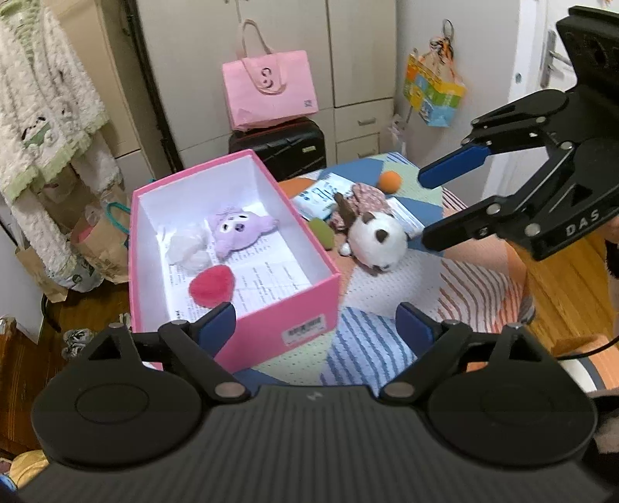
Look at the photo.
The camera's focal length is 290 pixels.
**Question:** From where this photo was taken, how far away is the pink bag at pixel 270,89 (centimeters)? A rough figure will do.
**Answer:** 92

**Question:** What's the camera-distance offset of the white-and-brown plush dog at pixel 377,240 beyond the pink box at pixel 293,309 (centimeters)? A rough figure will do.
**Answer:** 10

**Question:** Give me the range from the camera to pixel 127,115. I need it in centimeters. A rough figure will do.
**Answer:** 93

**Question:** How far away from the viewer does the purple plush at pixel 238,231 sit (centimeters)? A rough figure will do.
**Answer:** 41

**Question:** What's farther from the viewpoint: the red heart plush at pixel 212,286 or the black suitcase at pixel 279,147?
**Answer:** black suitcase

**Question:** Is the tissue packet at pixel 318,195 farther from the camera than the patchwork-covered table at pixel 387,293?
**Answer:** Yes

**Question:** Which sits in front relative to the camera, the orange ball at pixel 389,181 or the floral fabric toy at pixel 363,201?
**Answer:** floral fabric toy

**Question:** camera to pixel 171,303 distance pls
I need it in centimeters. A rough figure will do.
**Answer:** 36

